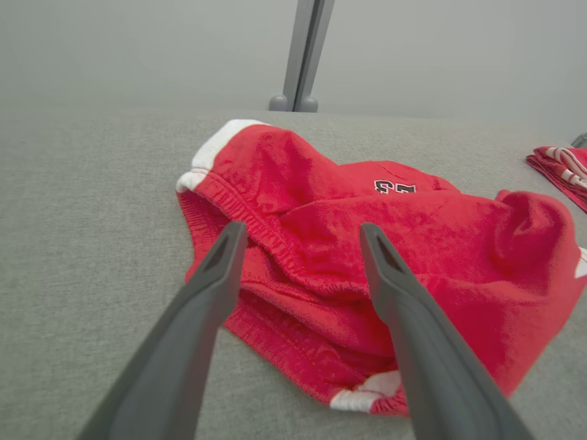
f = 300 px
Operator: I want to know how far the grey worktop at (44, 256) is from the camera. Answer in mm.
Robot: The camera is 185 millimeters from the grey worktop at (44, 256).
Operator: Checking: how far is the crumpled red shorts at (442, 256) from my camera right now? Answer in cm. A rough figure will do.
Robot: The crumpled red shorts at (442, 256) sits about 18 centimeters away.
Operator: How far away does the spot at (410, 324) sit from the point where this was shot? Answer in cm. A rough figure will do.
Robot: That's 7 centimeters.
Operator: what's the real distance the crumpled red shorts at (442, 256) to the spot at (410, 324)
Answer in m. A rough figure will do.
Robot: The distance is about 0.13 meters.
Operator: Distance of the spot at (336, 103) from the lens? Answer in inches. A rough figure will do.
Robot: I'd estimate 27 inches.
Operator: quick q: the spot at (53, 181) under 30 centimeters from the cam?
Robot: yes
